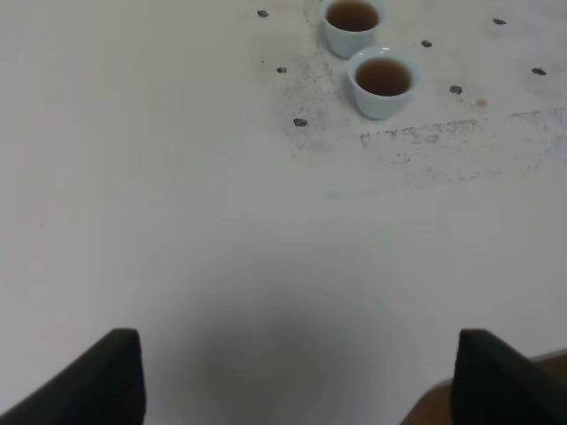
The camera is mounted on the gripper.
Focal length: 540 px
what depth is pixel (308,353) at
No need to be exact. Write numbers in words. thirty-one centimetres
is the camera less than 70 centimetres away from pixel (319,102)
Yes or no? yes
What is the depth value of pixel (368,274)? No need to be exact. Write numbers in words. thirty-five centimetres
